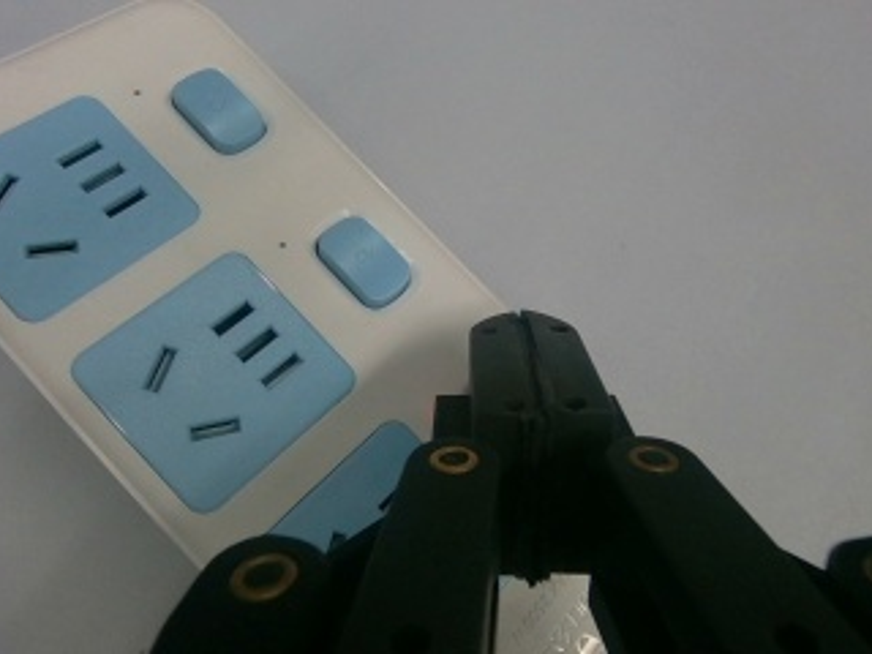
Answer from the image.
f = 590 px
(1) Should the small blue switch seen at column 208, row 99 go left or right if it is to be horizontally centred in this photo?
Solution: right
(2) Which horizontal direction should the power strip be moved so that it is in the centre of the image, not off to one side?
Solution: right
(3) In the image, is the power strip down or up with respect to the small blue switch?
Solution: down
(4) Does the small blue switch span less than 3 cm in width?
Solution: yes
